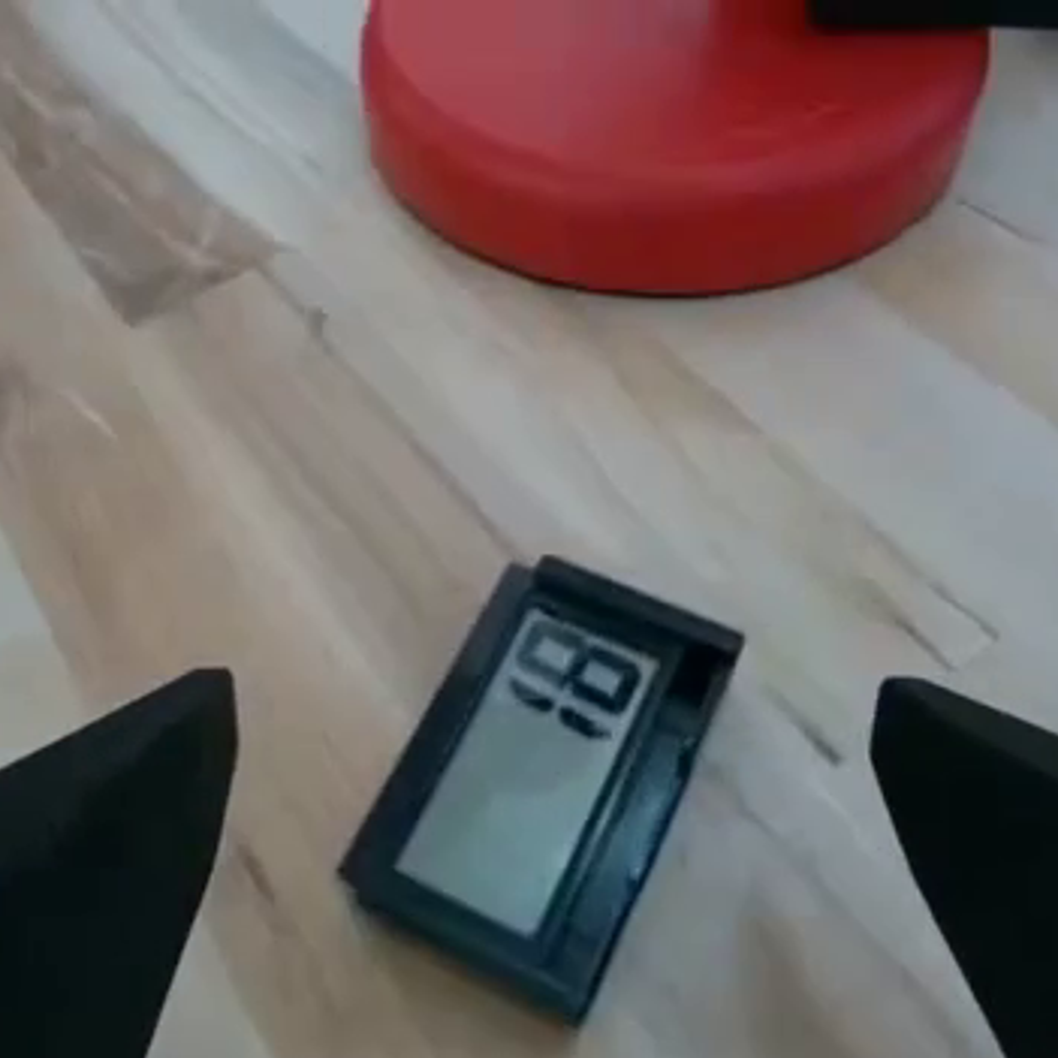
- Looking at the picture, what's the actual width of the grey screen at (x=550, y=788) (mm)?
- 22 millimetres
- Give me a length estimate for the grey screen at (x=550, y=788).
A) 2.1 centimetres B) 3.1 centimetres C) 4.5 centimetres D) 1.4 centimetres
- C) 4.5 centimetres
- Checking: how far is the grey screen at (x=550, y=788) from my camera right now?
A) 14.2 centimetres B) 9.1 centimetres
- A) 14.2 centimetres
